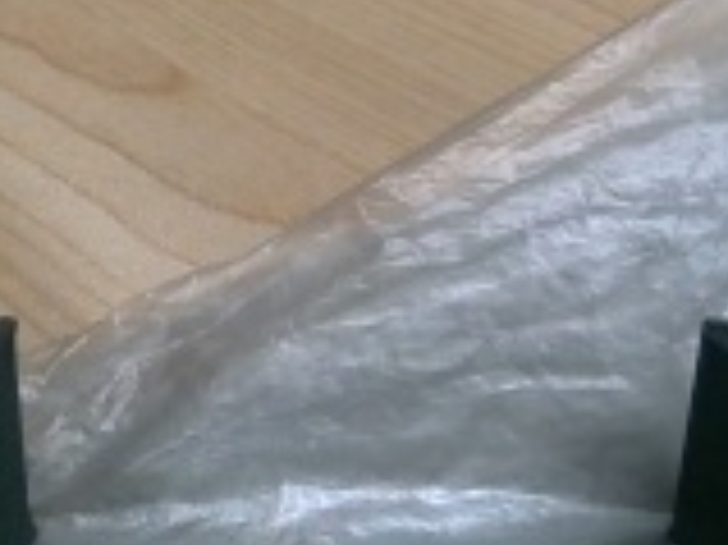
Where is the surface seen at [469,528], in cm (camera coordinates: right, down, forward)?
(1.1, 2.7, 10.3)

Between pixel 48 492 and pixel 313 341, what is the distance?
0.034 metres

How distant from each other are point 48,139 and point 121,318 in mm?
30

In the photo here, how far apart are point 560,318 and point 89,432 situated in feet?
0.182

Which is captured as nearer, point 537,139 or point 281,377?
point 281,377

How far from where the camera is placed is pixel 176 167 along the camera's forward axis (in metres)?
0.127

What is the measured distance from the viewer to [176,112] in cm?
13.2

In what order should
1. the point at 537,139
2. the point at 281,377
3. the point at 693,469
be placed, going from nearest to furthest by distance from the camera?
the point at 693,469, the point at 281,377, the point at 537,139

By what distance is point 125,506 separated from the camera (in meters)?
0.102

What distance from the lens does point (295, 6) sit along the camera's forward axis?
0.144m

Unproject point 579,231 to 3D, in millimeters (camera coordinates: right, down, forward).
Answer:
(26, -5, 126)

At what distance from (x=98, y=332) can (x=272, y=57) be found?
0.157 ft

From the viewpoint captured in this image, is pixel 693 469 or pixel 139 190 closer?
pixel 693 469

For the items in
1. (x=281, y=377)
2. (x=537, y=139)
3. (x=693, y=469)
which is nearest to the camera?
(x=693, y=469)

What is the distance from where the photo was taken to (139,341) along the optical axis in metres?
0.113

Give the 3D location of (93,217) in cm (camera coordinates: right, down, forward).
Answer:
(-3.4, -0.7, 12.2)

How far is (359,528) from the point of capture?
0.102 meters

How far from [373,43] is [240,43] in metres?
0.018

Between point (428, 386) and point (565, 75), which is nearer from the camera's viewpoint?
point (428, 386)

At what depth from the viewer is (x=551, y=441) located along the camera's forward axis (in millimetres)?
109

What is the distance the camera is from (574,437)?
10.9cm

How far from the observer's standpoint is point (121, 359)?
11.2 centimetres

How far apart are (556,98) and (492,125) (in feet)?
0.034
